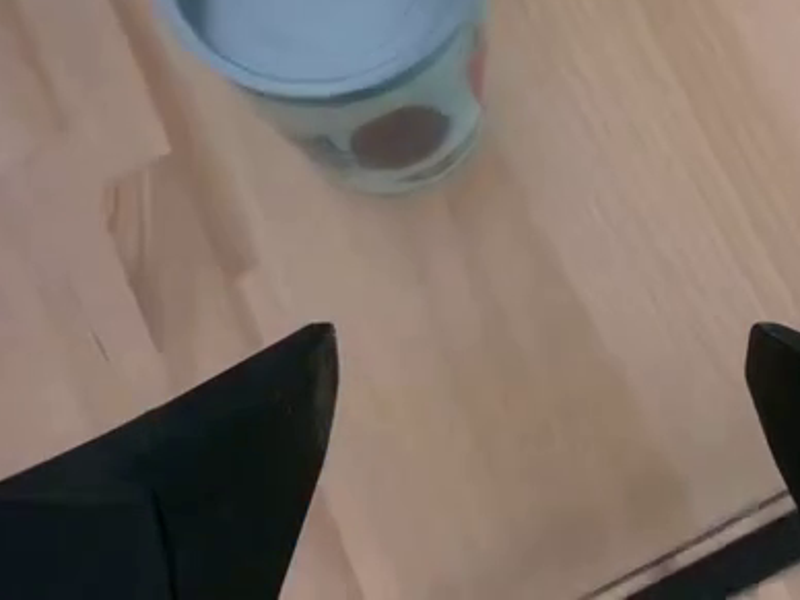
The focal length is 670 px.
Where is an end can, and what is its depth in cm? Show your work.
Position in the image: (330, 1)
Endpoints: (172, 25), (483, 25)
Span in the image = 483 − 172 = 311 px
Real span ≈ 5.7 cm
Depth = focal length × real span ÷ span in the image = 670 × 5.7 ÷ 311 = 12.3 cm
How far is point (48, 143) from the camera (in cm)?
35.7
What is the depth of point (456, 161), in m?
0.195
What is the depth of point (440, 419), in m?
0.186
